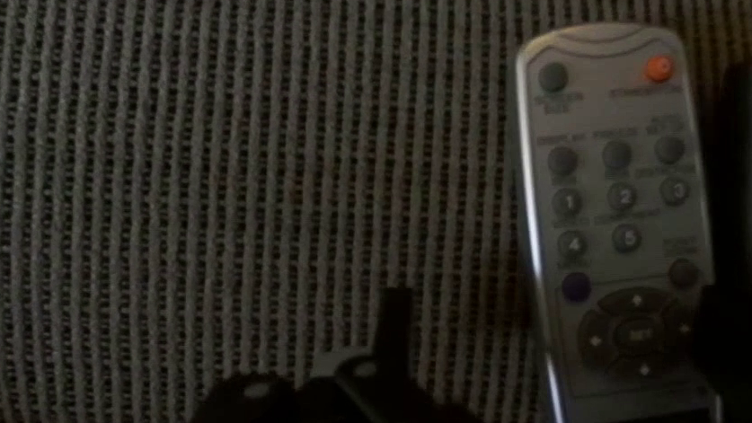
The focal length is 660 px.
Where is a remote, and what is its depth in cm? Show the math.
Location: (606, 137)
Endpoints: (521, 255), (708, 233)
Size in the image = √((708 − 521)² + (255 − 233)²) = 188 px
True size ≈ 5.0 cm
Depth = focal length × true size ÷ size in the image = 660 × 5.0 ÷ 188 = 17.6 cm
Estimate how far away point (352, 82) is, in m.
0.183
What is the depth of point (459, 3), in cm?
19.0
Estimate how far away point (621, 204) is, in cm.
17.3
